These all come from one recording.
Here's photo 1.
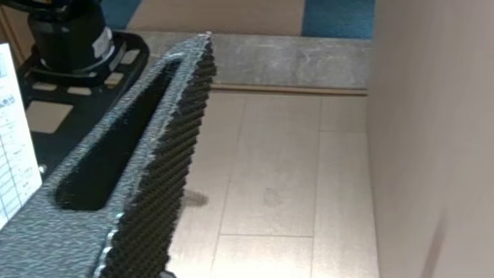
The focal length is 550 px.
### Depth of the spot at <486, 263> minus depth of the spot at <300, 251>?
Around -73.3 cm

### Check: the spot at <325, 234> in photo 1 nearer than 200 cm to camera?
Yep

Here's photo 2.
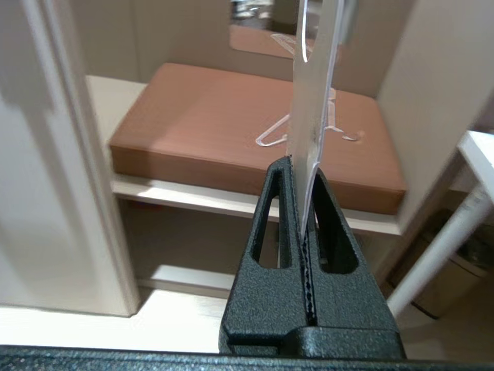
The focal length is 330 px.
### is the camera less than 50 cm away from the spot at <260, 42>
Nope

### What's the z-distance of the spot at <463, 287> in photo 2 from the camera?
Around 92.8 cm

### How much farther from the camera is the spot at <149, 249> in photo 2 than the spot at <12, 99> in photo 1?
59.8 cm

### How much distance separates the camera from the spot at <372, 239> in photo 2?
Around 89.2 cm

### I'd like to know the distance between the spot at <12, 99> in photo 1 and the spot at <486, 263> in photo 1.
Around 39.7 cm

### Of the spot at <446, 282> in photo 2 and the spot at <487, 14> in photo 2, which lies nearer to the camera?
The spot at <487, 14> in photo 2

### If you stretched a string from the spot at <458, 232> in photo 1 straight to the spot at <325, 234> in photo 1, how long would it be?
Around 68.4 cm

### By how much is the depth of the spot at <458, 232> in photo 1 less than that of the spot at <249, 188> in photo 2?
31.8 cm

